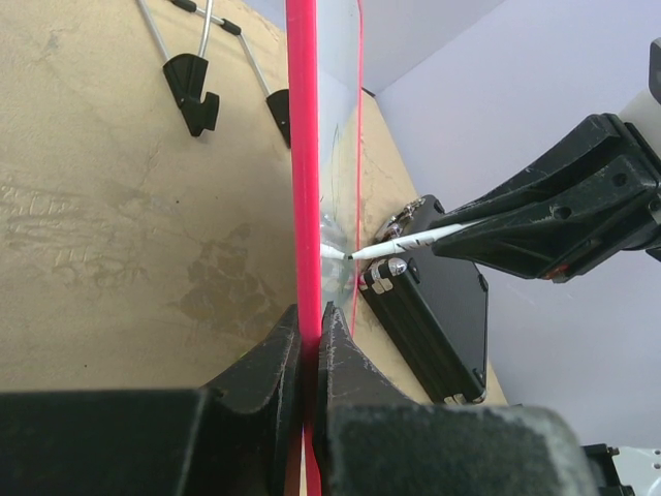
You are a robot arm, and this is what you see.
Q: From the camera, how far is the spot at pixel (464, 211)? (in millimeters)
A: 271 mm
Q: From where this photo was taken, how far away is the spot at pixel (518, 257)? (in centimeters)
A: 27.7 cm
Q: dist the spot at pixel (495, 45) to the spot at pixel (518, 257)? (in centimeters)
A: 69.6 cm
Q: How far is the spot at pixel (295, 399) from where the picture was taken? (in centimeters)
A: 9.9 cm
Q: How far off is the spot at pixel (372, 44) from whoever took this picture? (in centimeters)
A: 77.4 cm
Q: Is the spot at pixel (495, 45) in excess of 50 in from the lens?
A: No
